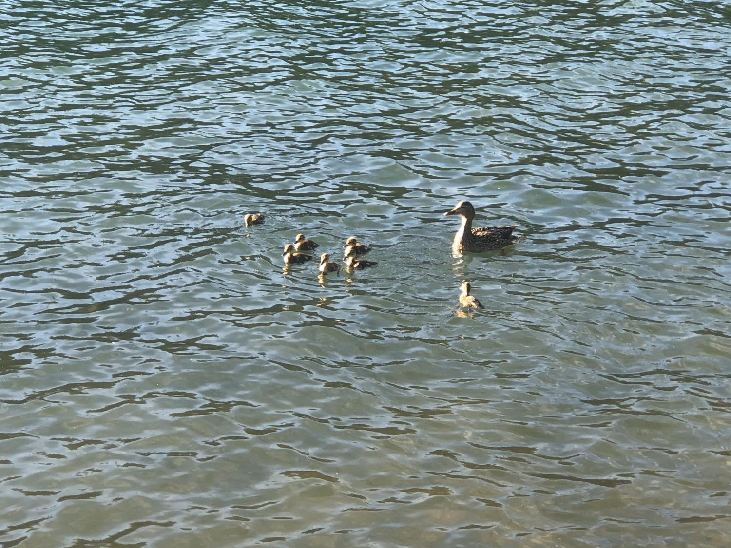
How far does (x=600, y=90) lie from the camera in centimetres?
1997

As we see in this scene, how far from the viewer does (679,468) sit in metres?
8.89

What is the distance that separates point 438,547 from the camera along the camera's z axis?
7848mm

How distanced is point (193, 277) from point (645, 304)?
5.90 meters

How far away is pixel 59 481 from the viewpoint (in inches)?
342

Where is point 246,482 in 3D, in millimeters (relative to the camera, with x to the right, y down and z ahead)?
(-1100, 1933, 8719)

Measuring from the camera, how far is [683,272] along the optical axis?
12766mm

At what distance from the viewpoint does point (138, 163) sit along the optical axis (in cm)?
1628

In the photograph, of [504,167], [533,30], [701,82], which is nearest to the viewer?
[504,167]

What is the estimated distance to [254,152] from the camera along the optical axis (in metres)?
17.0

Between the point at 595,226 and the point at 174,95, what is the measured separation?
9.71 metres

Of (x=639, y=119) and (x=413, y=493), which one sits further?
(x=639, y=119)

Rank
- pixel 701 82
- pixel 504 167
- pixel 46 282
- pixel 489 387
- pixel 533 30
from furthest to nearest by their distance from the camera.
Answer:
1. pixel 533 30
2. pixel 701 82
3. pixel 504 167
4. pixel 46 282
5. pixel 489 387

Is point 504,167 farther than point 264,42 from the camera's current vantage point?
No

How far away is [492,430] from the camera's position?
9.40 metres

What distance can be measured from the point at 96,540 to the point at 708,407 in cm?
620

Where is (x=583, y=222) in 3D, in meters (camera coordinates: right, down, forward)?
(3.33, -0.78, 14.41)

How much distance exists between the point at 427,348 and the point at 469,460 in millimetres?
2198

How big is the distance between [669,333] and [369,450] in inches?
168

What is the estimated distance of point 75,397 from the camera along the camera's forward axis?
32.6 ft

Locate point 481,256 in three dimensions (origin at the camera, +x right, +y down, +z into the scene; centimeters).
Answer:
(165, -25, 1340)

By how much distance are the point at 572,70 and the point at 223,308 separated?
40.3ft

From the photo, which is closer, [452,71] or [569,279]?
[569,279]
